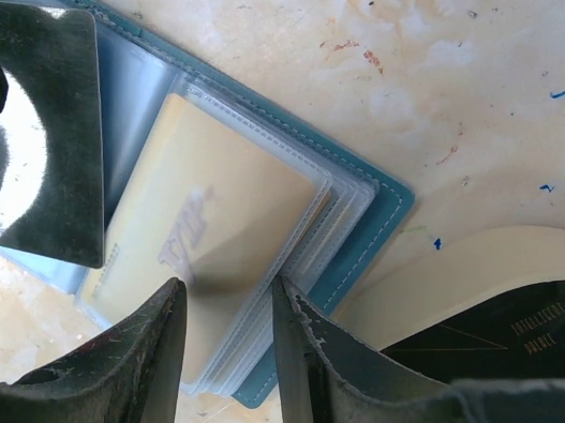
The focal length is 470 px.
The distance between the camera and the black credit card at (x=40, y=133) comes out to 14.2 cm.
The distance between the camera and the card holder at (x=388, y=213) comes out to 15.2 cm.
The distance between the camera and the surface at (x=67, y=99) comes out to 13.7 cm.
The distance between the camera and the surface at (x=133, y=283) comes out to 15.5 cm.
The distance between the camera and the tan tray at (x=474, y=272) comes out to 12.4 cm.
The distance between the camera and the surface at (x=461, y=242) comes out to 15.0 cm.
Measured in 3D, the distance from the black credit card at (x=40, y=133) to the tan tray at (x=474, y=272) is 13.5 cm.
